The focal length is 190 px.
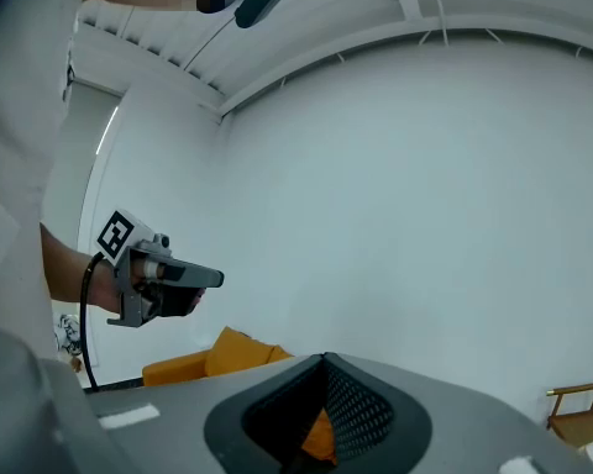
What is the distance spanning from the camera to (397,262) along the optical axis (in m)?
0.73

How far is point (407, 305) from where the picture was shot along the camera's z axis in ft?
2.19

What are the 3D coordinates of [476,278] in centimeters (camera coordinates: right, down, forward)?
(70.0, 14.0, 51.6)

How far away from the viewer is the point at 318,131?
1179 millimetres

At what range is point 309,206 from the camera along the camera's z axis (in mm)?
1095

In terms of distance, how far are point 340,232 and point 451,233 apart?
0.52 meters

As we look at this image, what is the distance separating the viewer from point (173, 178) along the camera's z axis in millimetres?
1624

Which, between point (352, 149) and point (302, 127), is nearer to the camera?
point (352, 149)

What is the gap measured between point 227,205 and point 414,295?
1576 millimetres

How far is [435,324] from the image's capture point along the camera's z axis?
576mm

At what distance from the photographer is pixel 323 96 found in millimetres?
1230

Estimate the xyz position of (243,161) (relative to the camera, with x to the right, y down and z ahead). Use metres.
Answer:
(-0.470, -0.673, 1.635)

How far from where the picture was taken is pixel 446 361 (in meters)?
0.51

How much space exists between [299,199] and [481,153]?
98.8cm

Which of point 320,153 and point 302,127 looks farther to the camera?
point 302,127

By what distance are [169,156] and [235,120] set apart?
79.7cm

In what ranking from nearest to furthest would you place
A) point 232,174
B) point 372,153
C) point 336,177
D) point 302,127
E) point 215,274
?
point 215,274 → point 372,153 → point 336,177 → point 302,127 → point 232,174

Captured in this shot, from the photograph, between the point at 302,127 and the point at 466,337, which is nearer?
the point at 466,337

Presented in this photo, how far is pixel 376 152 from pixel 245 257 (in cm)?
109.5

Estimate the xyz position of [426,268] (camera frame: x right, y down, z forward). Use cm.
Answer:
(53.9, 11.9, 65.1)

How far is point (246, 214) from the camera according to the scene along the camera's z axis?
1.46 m

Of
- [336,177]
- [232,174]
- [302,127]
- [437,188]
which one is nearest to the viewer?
[437,188]

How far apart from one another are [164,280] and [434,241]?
2.832ft
